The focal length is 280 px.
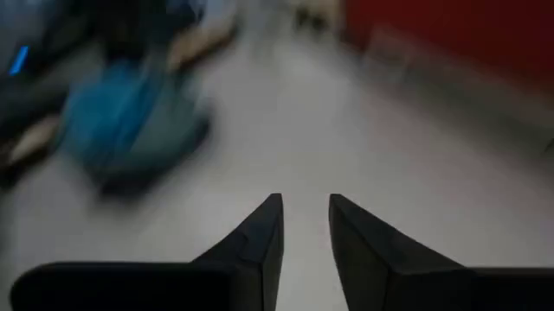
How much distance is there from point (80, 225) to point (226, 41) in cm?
52.2

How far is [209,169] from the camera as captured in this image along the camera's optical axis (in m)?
0.484

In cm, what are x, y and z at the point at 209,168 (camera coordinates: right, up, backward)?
(-12.0, -2.0, -48.5)

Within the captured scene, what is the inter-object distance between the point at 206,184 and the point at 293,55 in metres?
0.335

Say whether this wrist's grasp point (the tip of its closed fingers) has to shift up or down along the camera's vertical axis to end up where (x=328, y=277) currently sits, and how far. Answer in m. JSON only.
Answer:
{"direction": "down", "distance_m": 0.126}

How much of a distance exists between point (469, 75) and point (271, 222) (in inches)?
18.85

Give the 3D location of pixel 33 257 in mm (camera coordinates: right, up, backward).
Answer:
(-416, -171, -473)

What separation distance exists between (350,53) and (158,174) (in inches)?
17.05

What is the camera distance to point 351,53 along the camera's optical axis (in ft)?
1.836

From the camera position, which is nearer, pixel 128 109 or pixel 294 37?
pixel 128 109

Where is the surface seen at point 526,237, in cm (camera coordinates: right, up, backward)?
(27.2, -8.7, -30.6)

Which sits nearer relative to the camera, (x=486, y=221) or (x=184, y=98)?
(x=486, y=221)

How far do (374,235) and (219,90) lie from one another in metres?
0.581

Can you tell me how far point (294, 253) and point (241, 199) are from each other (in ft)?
0.397

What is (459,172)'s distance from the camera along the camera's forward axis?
14.42 inches

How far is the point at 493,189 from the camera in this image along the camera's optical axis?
1.125ft

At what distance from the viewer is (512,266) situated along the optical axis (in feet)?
0.965

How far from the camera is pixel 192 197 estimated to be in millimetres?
460

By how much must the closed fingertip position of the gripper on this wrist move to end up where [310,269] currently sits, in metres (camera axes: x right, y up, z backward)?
(0.028, -0.120, -0.238)

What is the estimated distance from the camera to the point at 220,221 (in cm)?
41.9

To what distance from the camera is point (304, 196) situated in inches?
16.03

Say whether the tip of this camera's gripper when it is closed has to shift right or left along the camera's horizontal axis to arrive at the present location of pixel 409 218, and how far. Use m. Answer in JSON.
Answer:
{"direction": "right", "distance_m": 0.153}

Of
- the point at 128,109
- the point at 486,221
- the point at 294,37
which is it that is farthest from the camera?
the point at 294,37

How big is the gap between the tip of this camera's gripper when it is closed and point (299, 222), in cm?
28.6

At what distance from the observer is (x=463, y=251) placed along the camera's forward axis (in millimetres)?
314

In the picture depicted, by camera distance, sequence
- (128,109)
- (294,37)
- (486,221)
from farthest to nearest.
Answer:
(294,37) > (128,109) > (486,221)

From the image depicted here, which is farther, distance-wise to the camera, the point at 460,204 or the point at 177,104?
the point at 177,104
